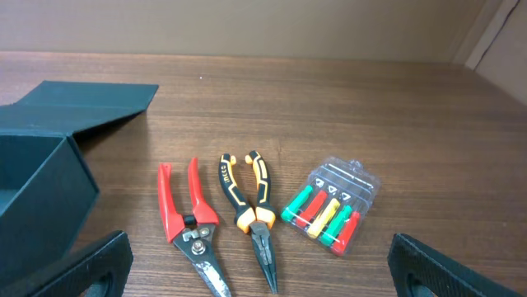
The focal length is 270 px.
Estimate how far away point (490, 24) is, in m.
0.557
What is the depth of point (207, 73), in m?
0.518
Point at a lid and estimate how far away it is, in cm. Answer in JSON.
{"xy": [64, 107], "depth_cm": 40.7}
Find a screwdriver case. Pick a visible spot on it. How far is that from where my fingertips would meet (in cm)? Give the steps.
Where the fingertips would meet: at (260, 245), depth ≈ 9.5 cm
Screwdriver case: at (324, 211), depth ≈ 27.7 cm
Ahead = object depth − fingertip depth = 27.7 − 9.5 = 18.2 cm
Right of the fingertips ≈ 6.6 cm
Down from the fingertips ≈ 3.2 cm
Total distance = √(ahead² + right² + down²) = √(18.2² + 6.6² + 3.2²) = 19.6 cm
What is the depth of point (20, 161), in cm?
25.8
